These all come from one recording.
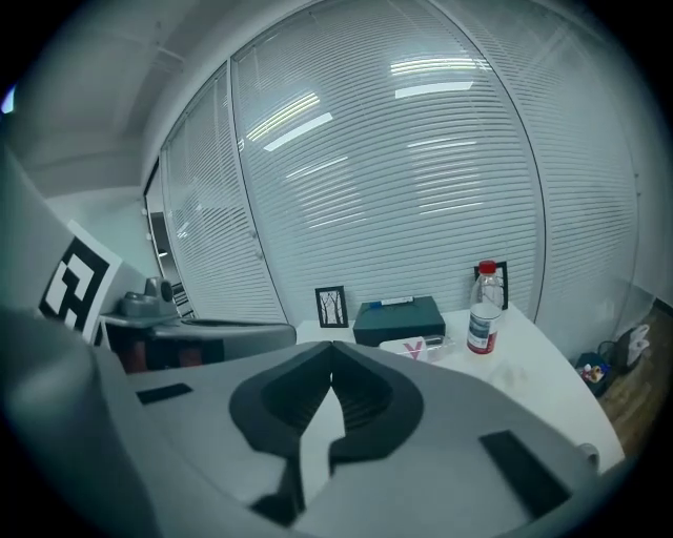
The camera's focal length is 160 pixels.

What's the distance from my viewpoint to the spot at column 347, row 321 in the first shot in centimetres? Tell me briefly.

I'd estimate 54.6 cm.

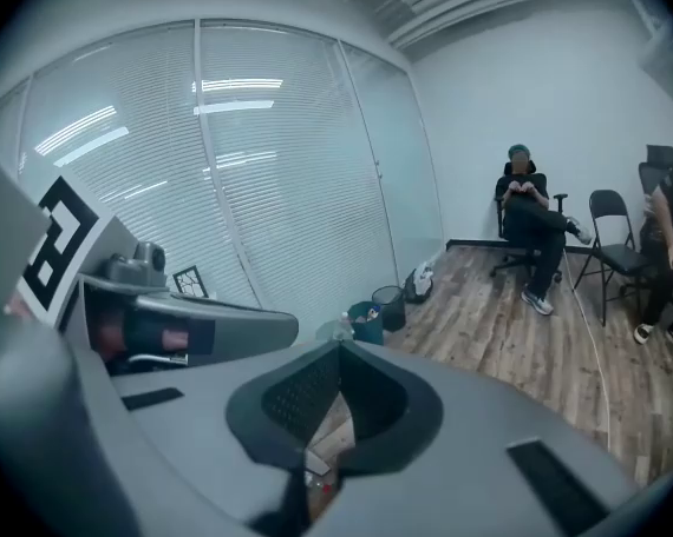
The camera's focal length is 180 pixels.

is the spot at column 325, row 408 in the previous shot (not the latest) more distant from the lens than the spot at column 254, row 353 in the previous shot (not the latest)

yes

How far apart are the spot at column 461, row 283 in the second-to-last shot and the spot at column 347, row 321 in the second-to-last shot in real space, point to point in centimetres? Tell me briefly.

Estimated: 41.1 cm.

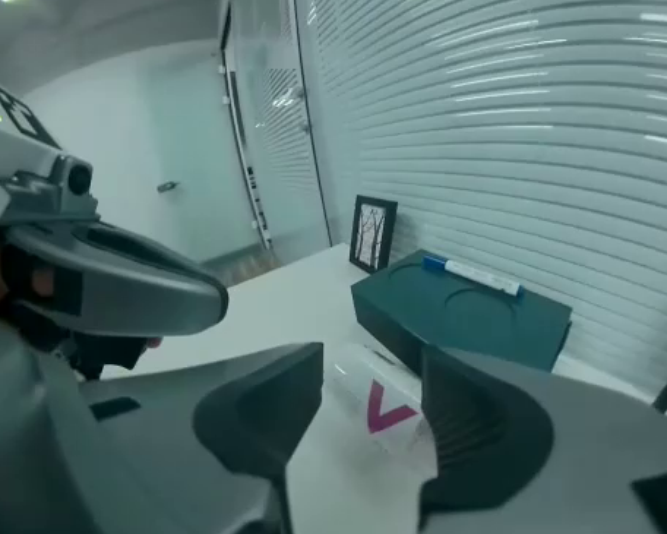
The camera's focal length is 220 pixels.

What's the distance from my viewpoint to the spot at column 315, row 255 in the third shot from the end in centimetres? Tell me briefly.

59.3 cm or so.

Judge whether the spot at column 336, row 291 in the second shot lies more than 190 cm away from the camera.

no

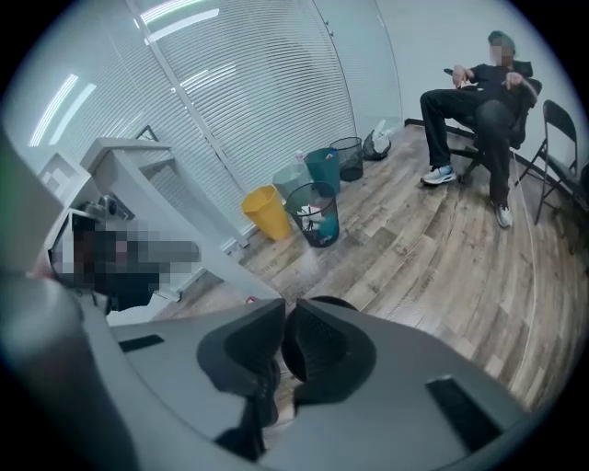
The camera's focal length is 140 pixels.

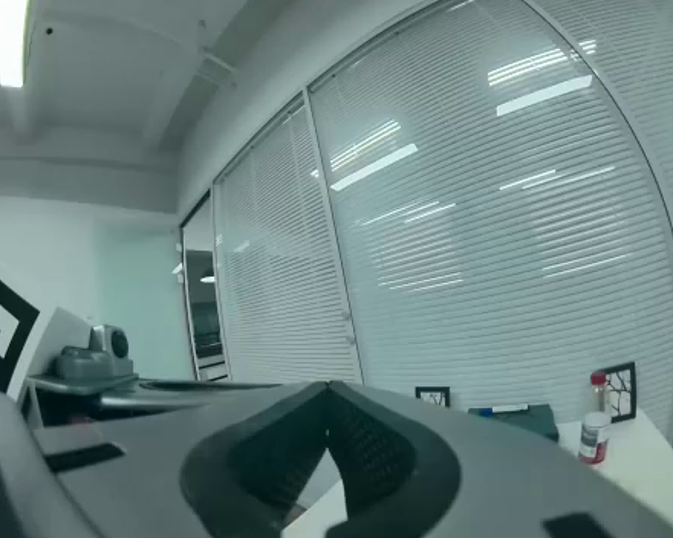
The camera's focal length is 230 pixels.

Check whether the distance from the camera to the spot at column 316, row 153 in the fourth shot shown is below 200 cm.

yes

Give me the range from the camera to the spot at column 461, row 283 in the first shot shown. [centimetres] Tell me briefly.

Its depth is about 44.1 cm.

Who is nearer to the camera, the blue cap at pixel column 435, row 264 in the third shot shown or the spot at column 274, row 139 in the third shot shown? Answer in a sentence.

The closer one is the blue cap at pixel column 435, row 264 in the third shot shown.

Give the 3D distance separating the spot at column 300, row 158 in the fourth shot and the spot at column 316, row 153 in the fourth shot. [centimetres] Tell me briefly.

approx 23.6 cm

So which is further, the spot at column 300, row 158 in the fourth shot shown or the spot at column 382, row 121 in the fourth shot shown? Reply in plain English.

the spot at column 382, row 121 in the fourth shot shown

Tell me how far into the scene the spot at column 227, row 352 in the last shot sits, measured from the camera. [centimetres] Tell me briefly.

It's about 151.2 cm away.

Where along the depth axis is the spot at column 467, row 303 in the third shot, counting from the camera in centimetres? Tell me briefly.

About 22.5 cm.

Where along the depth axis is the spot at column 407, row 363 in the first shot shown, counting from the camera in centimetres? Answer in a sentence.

The camera is 7.2 cm from the spot at column 407, row 363 in the first shot shown.

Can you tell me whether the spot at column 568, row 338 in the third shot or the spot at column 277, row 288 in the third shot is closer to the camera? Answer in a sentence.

The spot at column 568, row 338 in the third shot is closer to the camera.

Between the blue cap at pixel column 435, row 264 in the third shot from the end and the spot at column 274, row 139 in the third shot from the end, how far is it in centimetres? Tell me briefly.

About 89.3 cm, straight-line.

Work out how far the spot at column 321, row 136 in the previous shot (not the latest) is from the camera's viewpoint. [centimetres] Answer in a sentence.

The camera is 90.0 cm from the spot at column 321, row 136 in the previous shot (not the latest).

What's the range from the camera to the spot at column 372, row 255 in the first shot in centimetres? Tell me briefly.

Depth: 52.2 cm.

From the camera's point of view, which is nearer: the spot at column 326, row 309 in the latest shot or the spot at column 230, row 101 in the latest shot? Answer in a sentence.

I'd say the spot at column 326, row 309 in the latest shot.

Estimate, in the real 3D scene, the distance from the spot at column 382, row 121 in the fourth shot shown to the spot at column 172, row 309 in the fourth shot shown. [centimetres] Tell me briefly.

About 229.6 cm apart.

